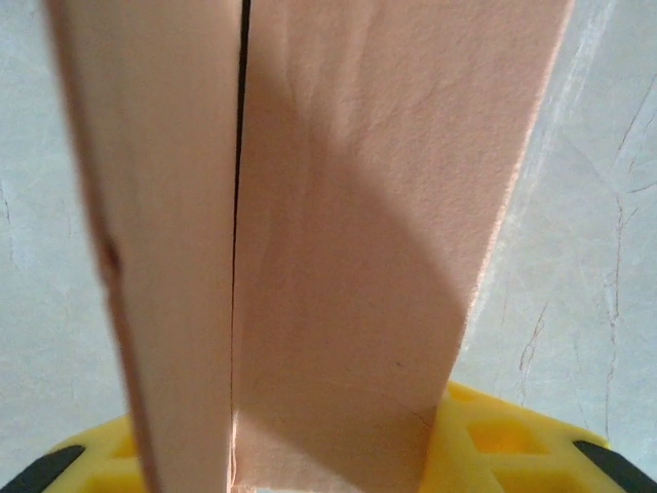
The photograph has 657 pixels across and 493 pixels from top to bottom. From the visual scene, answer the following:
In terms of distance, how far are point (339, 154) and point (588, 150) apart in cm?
14.4

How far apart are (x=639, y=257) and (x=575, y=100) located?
7.2 centimetres

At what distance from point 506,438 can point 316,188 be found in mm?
54

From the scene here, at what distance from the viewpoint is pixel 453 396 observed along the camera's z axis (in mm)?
78

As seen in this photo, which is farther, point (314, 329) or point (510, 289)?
point (510, 289)

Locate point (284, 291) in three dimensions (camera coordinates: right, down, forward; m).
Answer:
(-0.006, 0.007, 0.066)

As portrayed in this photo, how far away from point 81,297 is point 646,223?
0.25m

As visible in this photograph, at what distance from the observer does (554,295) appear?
173 millimetres

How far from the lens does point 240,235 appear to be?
0.06 metres

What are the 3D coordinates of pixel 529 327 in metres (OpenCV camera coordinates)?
(0.092, 0.035, 0.178)

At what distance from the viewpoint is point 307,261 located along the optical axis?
0.06 meters

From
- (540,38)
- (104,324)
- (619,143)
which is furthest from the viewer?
(104,324)

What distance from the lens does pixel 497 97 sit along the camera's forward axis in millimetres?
54

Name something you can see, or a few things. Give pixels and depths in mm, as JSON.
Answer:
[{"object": "paper box", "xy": [339, 257], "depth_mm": 63}]

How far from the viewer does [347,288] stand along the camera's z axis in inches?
2.57

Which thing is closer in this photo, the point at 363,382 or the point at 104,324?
the point at 363,382

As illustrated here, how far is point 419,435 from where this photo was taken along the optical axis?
2.89 inches

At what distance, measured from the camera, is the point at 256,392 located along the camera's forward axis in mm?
74
